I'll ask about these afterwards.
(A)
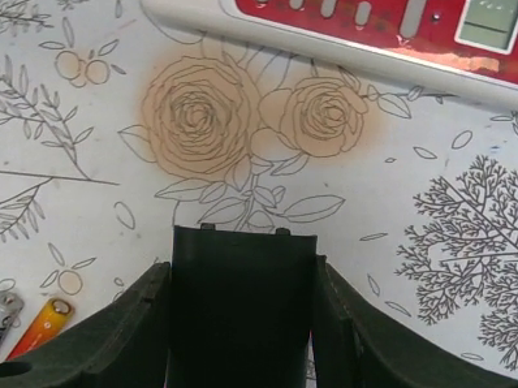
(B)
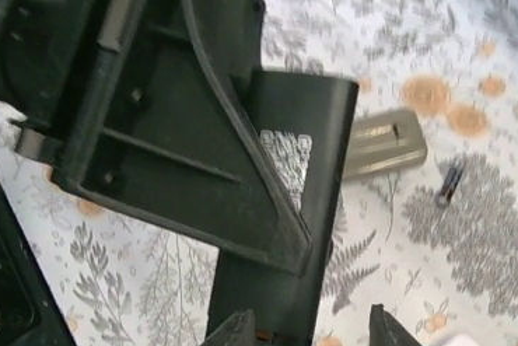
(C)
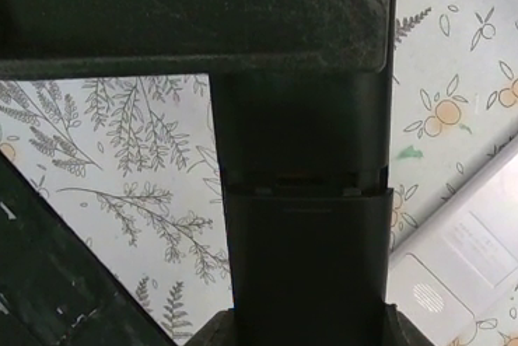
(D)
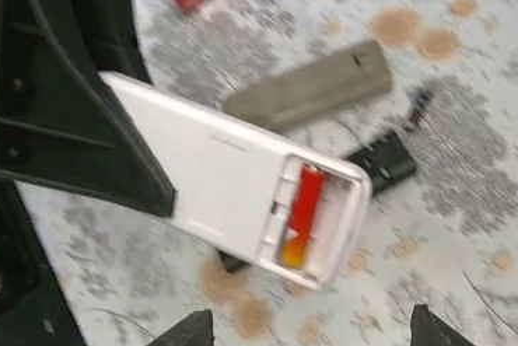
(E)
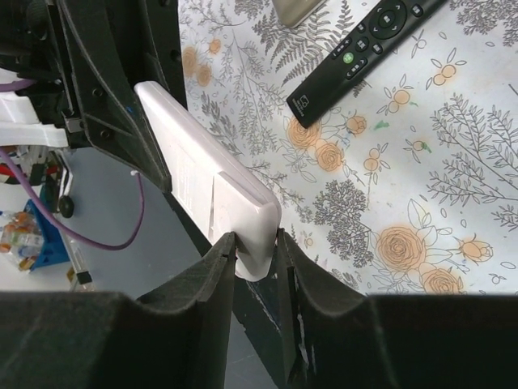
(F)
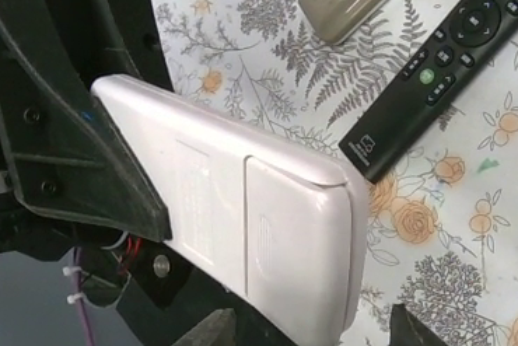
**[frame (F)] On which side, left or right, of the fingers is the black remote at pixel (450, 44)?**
right

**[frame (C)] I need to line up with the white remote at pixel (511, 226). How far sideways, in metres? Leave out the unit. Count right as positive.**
0.095

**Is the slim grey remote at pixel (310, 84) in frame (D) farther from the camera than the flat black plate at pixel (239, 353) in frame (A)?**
Yes.

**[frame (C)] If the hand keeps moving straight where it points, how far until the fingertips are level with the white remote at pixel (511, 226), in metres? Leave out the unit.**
0.100

